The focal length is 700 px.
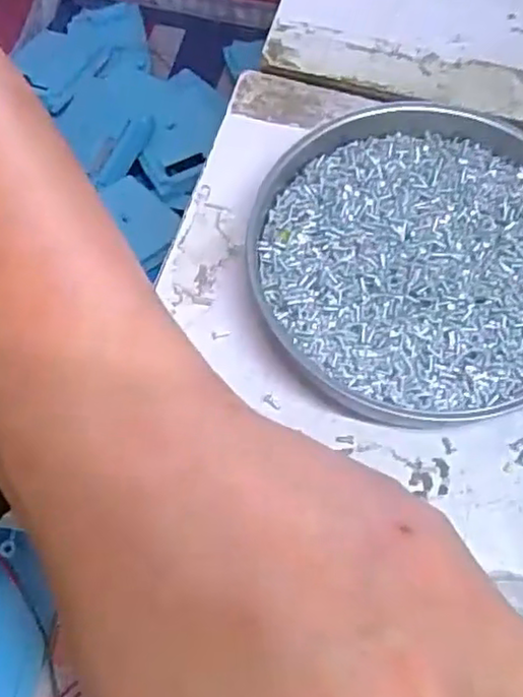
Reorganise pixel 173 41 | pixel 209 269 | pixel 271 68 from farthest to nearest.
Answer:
pixel 173 41, pixel 271 68, pixel 209 269

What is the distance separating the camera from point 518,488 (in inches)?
10.05

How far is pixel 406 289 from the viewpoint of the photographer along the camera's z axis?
0.920ft

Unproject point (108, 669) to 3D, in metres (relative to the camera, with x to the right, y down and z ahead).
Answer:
(-0.030, 0.063, 0.136)

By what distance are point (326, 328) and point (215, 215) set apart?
0.073 metres

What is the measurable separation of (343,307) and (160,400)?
13.6 cm

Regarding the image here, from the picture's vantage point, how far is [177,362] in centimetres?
16.5

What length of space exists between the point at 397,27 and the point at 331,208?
0.362 feet

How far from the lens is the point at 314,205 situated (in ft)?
0.943

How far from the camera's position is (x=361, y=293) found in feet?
0.914

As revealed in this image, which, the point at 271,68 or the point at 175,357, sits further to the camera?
the point at 271,68

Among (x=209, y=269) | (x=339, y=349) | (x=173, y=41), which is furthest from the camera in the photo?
(x=173, y=41)

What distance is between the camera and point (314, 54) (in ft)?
1.085

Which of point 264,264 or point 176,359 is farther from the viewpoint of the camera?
point 264,264

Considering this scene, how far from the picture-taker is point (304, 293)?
0.903 feet

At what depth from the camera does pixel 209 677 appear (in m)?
0.127

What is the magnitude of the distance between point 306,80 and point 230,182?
0.065m

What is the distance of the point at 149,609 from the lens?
13.1 centimetres

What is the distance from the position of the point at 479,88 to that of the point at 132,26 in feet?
3.344

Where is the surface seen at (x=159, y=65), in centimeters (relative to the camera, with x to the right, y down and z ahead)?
(-17.1, -47.7, 120.3)

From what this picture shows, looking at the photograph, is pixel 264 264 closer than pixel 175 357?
No

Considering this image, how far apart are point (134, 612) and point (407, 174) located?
22.3cm

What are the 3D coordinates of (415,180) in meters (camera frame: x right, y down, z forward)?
(0.065, -0.071, 0.296)
